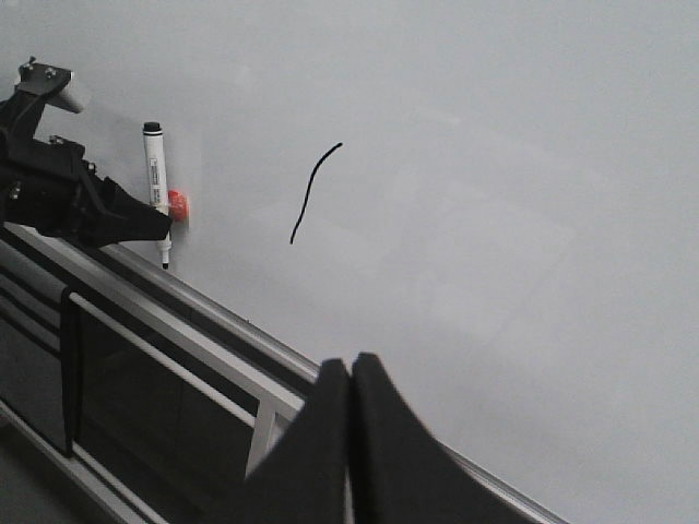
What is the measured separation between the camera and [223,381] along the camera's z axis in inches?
21.31

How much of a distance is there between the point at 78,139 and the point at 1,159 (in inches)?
8.21

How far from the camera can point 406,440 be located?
0.262 feet

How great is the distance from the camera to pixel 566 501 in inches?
14.72

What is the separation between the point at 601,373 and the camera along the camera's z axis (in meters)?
0.334

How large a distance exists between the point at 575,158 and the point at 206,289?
0.346 meters

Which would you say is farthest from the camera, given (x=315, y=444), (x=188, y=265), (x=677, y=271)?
(x=188, y=265)

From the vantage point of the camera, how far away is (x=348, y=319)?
42.7cm

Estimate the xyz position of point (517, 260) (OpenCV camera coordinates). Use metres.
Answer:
(0.103, 0.006, 0.340)

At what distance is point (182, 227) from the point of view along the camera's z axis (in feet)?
1.636

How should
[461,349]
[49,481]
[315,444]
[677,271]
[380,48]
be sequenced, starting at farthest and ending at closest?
[49,481] → [461,349] → [380,48] → [677,271] → [315,444]

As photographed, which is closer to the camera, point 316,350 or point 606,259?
point 606,259

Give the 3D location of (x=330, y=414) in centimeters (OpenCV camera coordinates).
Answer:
(-0.4, 2.7, 8.8)

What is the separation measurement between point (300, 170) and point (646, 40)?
0.236m

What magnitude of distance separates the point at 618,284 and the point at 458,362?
0.123m

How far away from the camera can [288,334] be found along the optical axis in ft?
1.536

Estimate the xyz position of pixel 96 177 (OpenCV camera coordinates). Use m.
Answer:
(-0.192, -0.055, 0.402)

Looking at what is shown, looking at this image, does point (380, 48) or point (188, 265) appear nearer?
point (380, 48)

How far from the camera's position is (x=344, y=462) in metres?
0.075

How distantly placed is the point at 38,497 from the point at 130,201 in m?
1.066

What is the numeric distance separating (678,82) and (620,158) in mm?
45

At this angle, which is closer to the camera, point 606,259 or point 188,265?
point 606,259

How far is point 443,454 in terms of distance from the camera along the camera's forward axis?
0.076 meters
